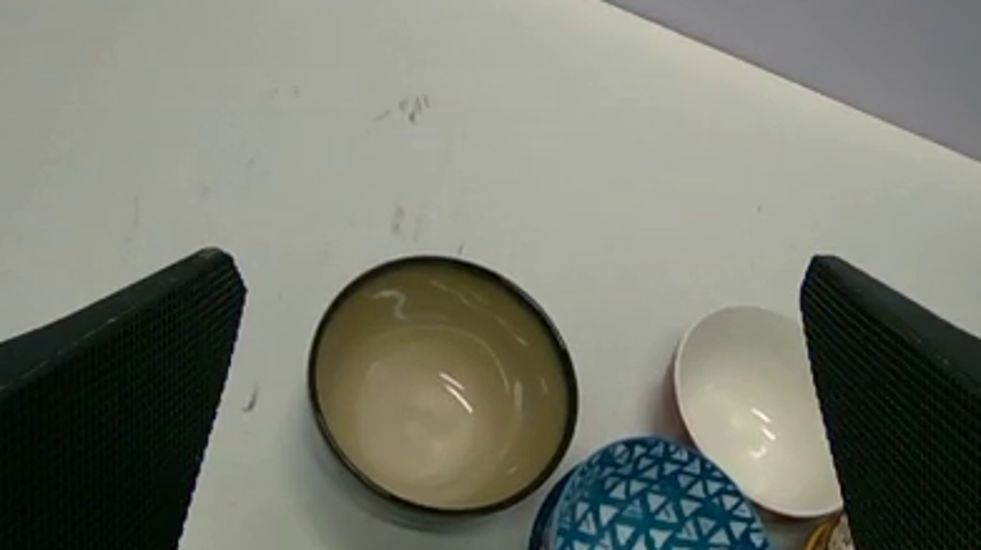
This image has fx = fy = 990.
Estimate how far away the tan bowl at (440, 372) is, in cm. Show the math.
Real size: about 12.1 cm
Edges: (344, 290), (538, 483)
Size in pixels = sqrt((538 - 344)^2 + (483 - 290)^2) = 274 px
Depth = focal length * real size / size in pixels = 990 * 12.1 / 274 = 43.7 cm
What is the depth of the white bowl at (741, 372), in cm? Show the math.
Real size: about 10.7 cm
Edges: (725, 309), (772, 512)
Size in pixels = sqrt((772 - 725)^2 + (512 - 309)^2) = 208 px
Depth = focal length * real size / size in pixels = 990 * 10.7 / 208 = 50.9 cm
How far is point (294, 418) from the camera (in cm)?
46.4
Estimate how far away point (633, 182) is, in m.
0.64
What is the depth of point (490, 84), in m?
0.65
